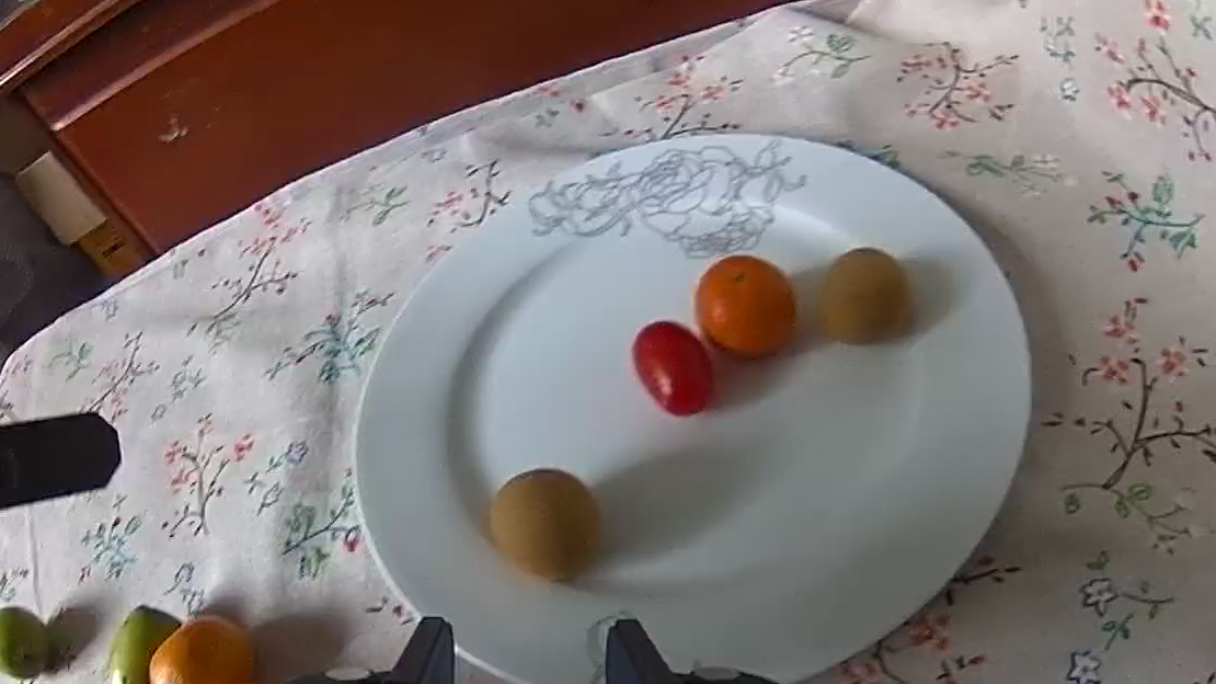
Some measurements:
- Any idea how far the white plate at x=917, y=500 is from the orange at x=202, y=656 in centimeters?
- ~19.9 cm.
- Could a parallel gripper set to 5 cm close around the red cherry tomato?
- Yes.
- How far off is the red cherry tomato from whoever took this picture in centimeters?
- ~22.0 cm.
